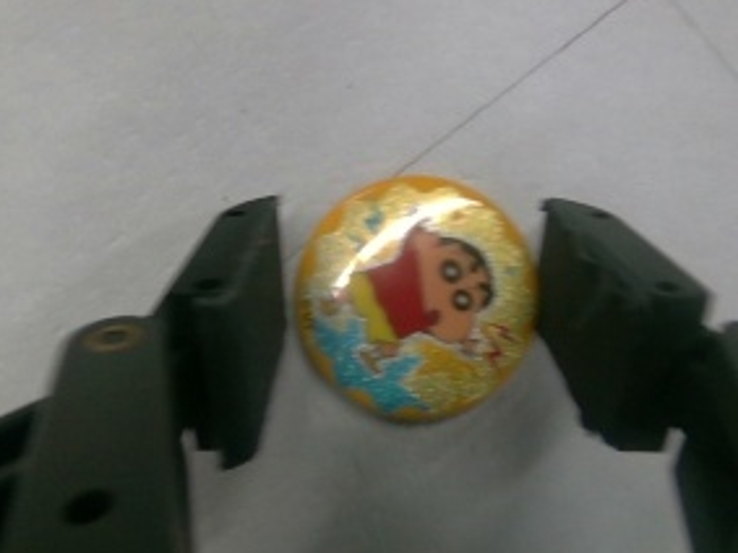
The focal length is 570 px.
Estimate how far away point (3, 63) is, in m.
0.11
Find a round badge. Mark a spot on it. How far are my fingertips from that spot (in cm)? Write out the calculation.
Where the fingertips would meet: at (398, 273), depth ≈ 10.8 cm
Round badge: at (415, 285), depth ≈ 10.1 cm
Forward = object depth - fingertip depth = 10.1 - 10.8 = -0.7 cm
Right of the fingertips ≈ 0.3 cm
Down from the fingertips ≈ 0.2 cm
Distance = √(forward² + right² + down²) = √((-0.7)² + 0.3² + 0.2²) = 0.8 cm
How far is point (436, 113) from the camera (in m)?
0.11
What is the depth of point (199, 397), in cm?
8.0
